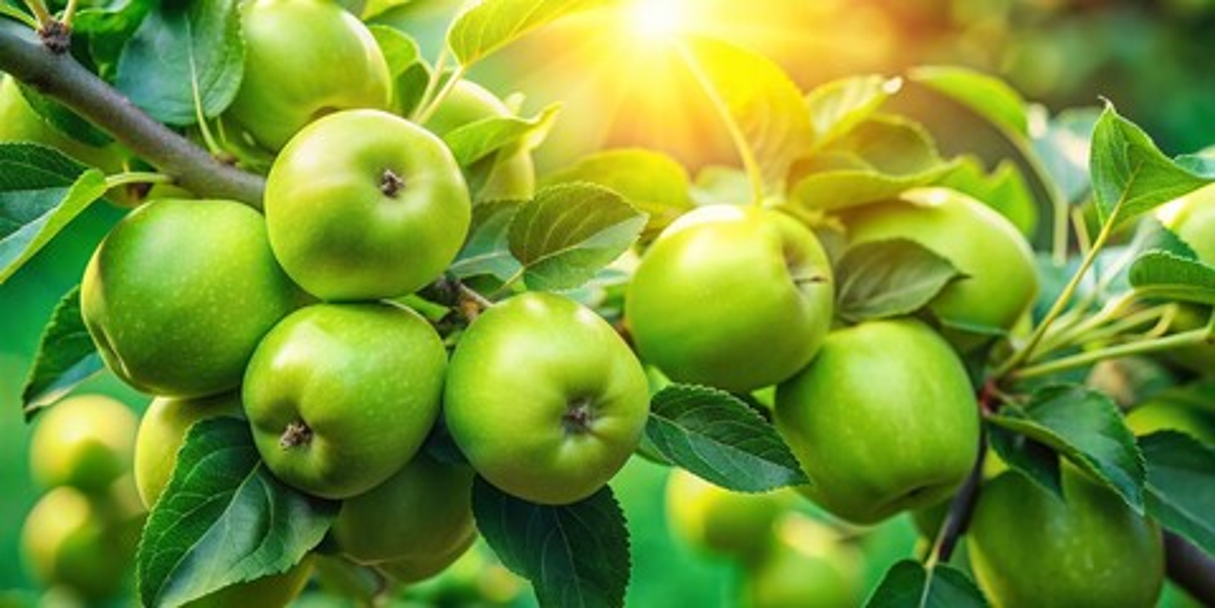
From the viewpoint of this photo, the spot at pixel (1089, 439) is 79 cm away.
Along the optical axis, the green leaf at (1082, 437) is offset behind the green apple at (545, 399) by 11 cm.
Between the spot at pixel (760, 449) and the green leaf at (1082, 437), the distance is 15 cm.
By my estimate, the spot at pixel (175, 178) is 73 cm from the camera.
In camera coordinates, the spot at pixel (211, 160) has a depth of 74 cm.
Straight-line distance, the green apple at (545, 399) to the spot at pixel (211, 160): 15 cm.
Relative to the camera, the spot at pixel (760, 449) sits at a depth of 72 cm.
